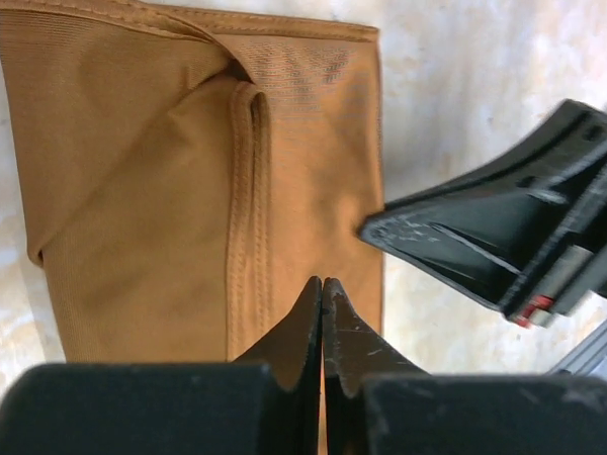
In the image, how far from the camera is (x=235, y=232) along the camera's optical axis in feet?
0.64

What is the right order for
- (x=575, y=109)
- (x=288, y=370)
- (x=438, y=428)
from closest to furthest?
(x=438, y=428) < (x=288, y=370) < (x=575, y=109)

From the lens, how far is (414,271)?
0.961 ft

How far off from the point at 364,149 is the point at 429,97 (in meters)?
0.07

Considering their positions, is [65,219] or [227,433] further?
[65,219]

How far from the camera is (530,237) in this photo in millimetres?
205

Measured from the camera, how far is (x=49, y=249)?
15.4cm

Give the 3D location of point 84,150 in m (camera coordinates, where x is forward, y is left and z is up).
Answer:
(0.154, 0.076, 0.027)

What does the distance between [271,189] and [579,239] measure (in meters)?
0.14

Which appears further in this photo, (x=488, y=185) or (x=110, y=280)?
(x=488, y=185)

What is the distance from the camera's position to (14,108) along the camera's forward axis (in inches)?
5.52

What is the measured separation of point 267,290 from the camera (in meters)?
0.21

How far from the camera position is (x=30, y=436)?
31mm

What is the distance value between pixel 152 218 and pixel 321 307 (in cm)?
9.1

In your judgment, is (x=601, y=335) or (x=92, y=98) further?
(x=601, y=335)

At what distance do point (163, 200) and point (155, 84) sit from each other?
0.04 metres

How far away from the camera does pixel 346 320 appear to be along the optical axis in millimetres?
104

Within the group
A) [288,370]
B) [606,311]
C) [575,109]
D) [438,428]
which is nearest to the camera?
[438,428]

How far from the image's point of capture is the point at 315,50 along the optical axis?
0.20 meters

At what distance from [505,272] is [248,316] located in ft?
0.42

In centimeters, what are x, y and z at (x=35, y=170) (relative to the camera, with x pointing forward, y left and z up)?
(14.6, 8.8, 1.9)

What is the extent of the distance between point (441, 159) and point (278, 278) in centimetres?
14.2

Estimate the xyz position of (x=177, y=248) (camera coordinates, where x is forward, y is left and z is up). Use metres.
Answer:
(0.182, 0.051, -0.009)
